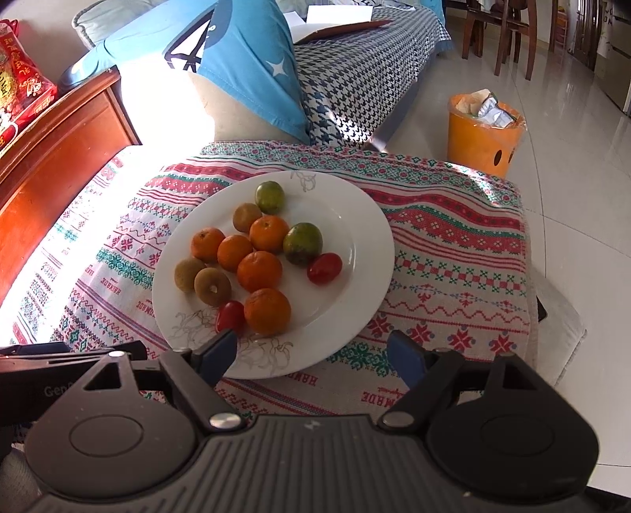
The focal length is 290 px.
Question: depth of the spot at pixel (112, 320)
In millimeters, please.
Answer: 231 mm.

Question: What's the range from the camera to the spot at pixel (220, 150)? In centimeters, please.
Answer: 34.8 cm.

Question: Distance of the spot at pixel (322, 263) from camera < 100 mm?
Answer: Nope.

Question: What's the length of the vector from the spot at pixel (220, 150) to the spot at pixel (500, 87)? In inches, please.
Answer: 67.0 in.

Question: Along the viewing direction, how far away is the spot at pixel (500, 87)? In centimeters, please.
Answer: 118.7 cm.

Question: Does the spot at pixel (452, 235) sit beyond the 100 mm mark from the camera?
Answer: Yep.

